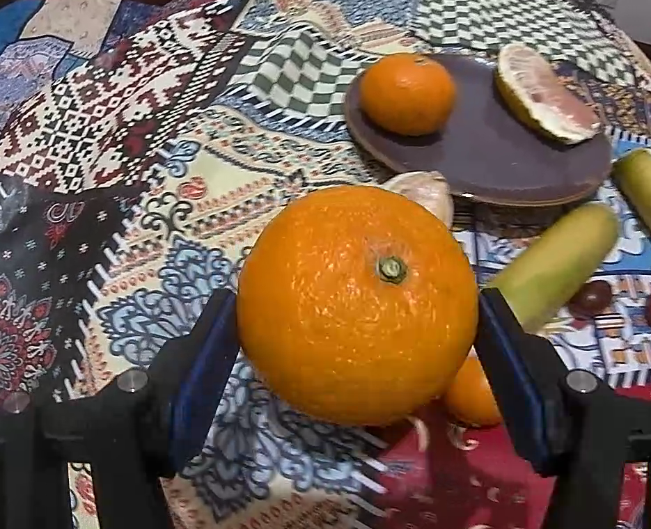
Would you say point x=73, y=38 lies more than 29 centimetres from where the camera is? yes
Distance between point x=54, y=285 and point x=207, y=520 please roughly 16.1 centimetres
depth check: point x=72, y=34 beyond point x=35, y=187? yes
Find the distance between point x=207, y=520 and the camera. roughly 14.0 centimetres
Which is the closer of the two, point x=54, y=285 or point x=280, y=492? point x=280, y=492
